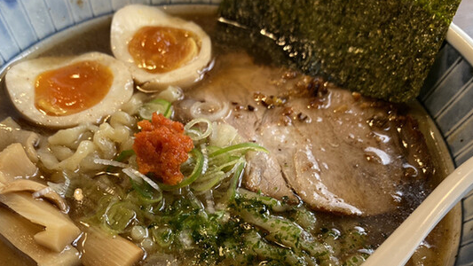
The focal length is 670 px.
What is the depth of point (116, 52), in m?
0.280
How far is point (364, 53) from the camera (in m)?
0.267
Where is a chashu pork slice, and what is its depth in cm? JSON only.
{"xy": [316, 137], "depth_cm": 25.9}
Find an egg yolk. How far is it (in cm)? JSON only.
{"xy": [72, 88], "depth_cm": 26.5}
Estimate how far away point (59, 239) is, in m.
0.219
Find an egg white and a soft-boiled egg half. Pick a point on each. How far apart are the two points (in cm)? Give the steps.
Egg white: pixel (44, 64), depth ≈ 27.1 cm
Soft-boiled egg half: pixel (68, 89), depth ≈ 26.5 cm
Difference in the image plane ≈ 1.6 cm
Depth difference = 27.1 − 26.5 = 0.6 cm
Distance = √(difference in the image plane² + depth difference²) = √(1.6² + 0.6²) = 1.7 cm
